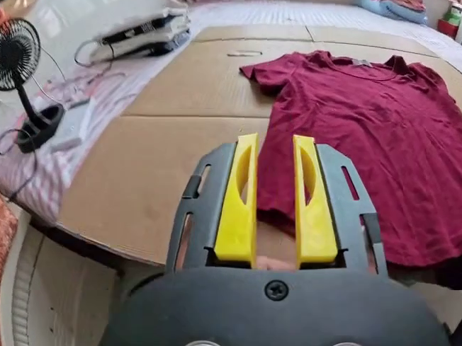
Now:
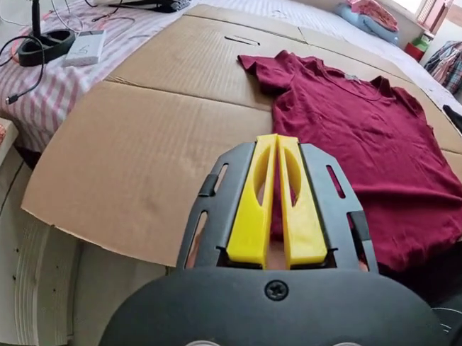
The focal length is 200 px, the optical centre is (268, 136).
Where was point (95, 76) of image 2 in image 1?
[77, 164]
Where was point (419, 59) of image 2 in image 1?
[455, 36]
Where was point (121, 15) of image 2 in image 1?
[114, 70]
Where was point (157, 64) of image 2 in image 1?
[132, 140]
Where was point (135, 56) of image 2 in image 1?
[114, 130]
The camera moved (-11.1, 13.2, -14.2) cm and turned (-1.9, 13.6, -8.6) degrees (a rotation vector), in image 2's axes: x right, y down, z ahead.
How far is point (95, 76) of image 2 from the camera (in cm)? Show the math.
In image 1: (77, 164)
Lens distortion: too large to triangulate
Estimated depth: about 37.4 cm
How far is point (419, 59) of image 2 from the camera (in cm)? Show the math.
In image 1: (455, 36)
Lens distortion: too large to triangulate
Estimated depth: about 272.5 cm
